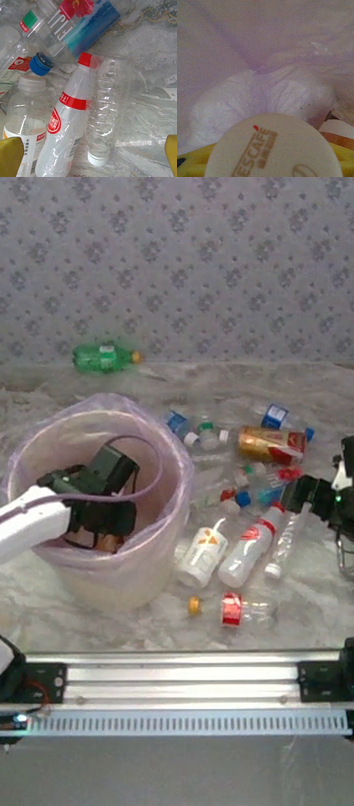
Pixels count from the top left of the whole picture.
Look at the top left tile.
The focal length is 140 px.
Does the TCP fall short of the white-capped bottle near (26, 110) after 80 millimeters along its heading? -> yes
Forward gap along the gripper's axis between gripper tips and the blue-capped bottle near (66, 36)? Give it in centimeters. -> 11.5 centimeters
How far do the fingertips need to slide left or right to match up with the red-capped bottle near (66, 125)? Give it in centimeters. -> left 3.7 centimeters
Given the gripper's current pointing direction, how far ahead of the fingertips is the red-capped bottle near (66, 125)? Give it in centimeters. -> 9.0 centimeters
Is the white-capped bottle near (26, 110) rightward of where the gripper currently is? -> no
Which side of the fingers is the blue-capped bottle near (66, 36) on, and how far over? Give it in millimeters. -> left 32 millimeters
